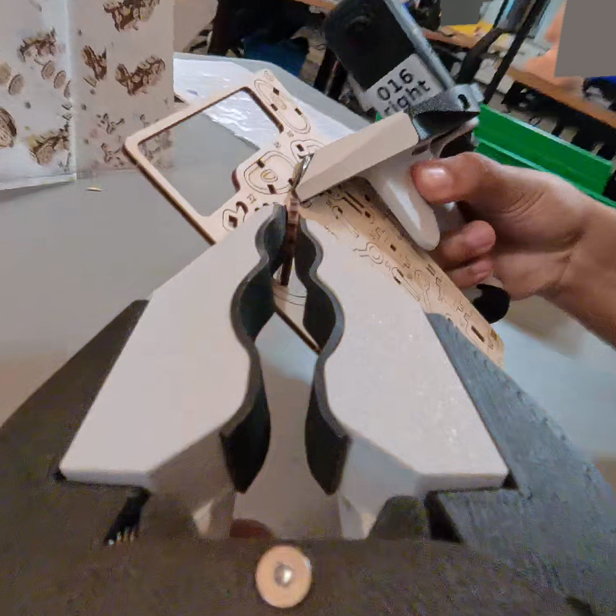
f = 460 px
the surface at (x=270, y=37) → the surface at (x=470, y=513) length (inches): 132.3
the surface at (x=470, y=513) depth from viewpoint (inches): 2.5
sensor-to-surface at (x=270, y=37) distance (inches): 113.1
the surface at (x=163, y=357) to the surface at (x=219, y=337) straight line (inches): 0.4
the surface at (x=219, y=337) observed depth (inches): 3.4
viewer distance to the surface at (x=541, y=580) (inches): 2.3
